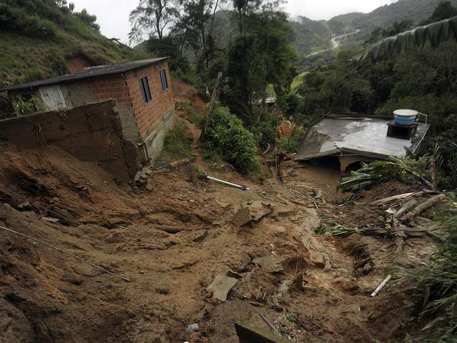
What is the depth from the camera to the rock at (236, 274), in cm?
395.3
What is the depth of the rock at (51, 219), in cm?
425.0
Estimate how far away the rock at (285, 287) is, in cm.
413.3
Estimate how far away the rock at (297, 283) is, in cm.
412.7
